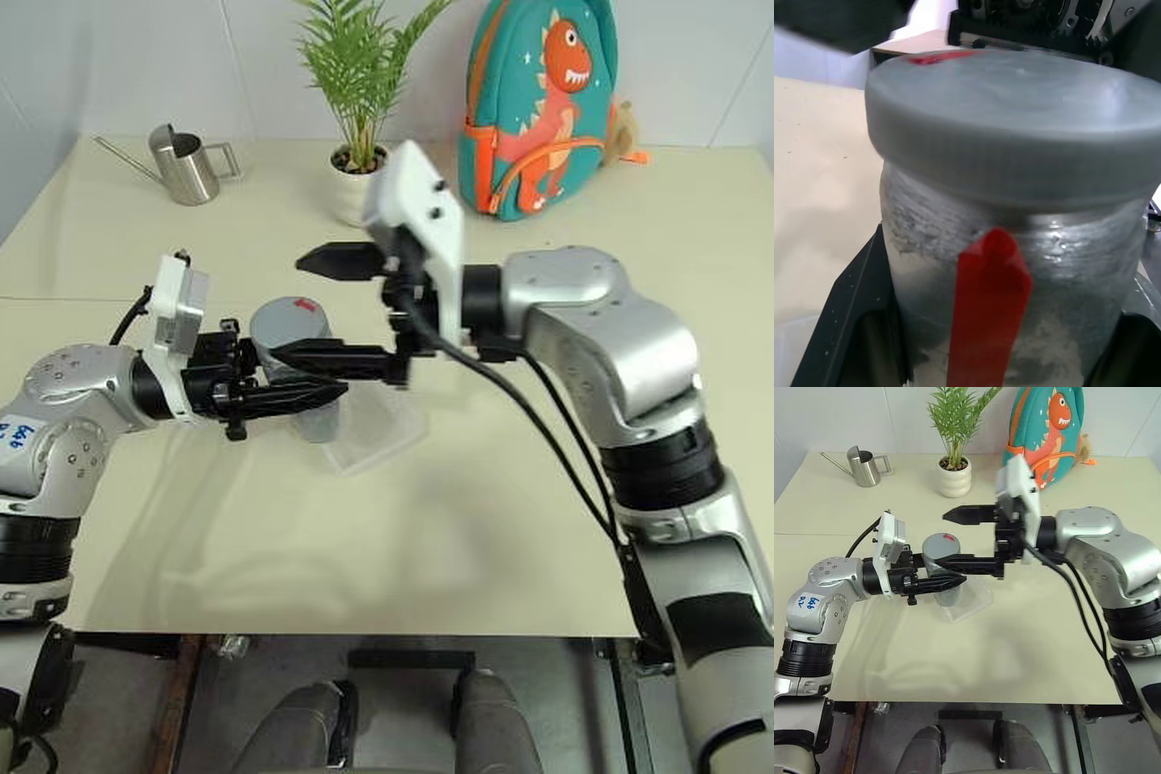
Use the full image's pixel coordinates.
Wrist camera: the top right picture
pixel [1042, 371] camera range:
6 cm
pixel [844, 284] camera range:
6 cm
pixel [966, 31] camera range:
13 cm
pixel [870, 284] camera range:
6 cm
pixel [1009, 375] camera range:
6 cm
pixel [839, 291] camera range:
6 cm
